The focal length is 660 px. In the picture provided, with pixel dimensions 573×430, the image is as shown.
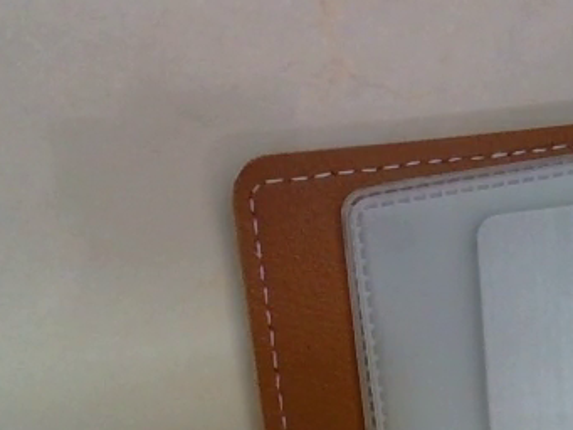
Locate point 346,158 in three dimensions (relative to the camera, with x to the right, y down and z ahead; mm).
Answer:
(8, -7, 86)

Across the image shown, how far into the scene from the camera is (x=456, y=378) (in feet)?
0.283

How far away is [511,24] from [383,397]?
5.3 cm

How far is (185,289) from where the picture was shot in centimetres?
8.6

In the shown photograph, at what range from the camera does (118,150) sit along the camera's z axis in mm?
83

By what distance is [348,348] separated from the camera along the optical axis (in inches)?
3.36

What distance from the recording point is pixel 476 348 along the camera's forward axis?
86 millimetres

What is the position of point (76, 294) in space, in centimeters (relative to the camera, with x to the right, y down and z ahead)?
(-2.6, 1.0, 8.4)

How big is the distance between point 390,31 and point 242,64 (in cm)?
2.0

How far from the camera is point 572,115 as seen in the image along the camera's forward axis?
0.092m

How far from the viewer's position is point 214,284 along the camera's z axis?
3.39 inches

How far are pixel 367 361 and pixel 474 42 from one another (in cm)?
4.5

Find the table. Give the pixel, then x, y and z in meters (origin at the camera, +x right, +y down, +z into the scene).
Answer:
(42,31), at (-0.028, -0.021, 0.081)

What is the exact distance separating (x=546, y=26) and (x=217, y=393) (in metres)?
0.067

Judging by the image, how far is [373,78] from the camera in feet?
0.287
